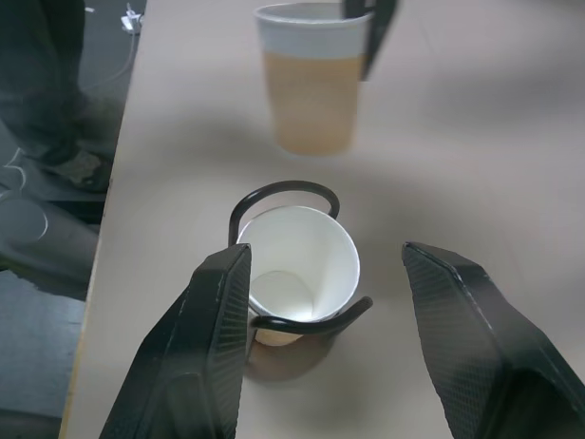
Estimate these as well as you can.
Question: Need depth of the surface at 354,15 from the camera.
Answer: 21.1 cm.

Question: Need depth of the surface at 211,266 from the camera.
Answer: 8.0 cm.

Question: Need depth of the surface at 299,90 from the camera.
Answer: 21.7 cm.

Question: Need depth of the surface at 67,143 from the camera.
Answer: 95.4 cm.

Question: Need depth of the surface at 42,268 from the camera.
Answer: 43.0 cm.

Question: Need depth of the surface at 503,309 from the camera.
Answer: 6.8 cm.

